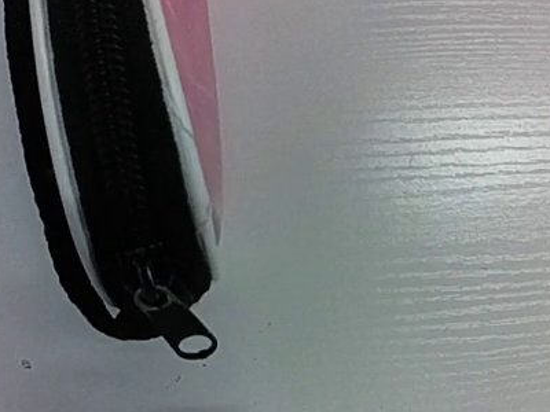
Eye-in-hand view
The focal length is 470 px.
Question: Find the depth of the spot at (x=480, y=268). A rough figure will do.
Answer: 15 centimeters

Question: what is distance of the spot at (x=413, y=264) to the camera
A rough figure will do.
Answer: 15 centimeters

Question: What distance is the spot at (x=209, y=387) from the camera at? A rough figure will do.
Answer: 16 centimeters

Question: What distance is the spot at (x=530, y=224) from the camera at? A rough figure will do.
Answer: 15 centimeters

Question: Report the depth value at the spot at (x=469, y=221). A rough figure will do.
Answer: 15 centimeters

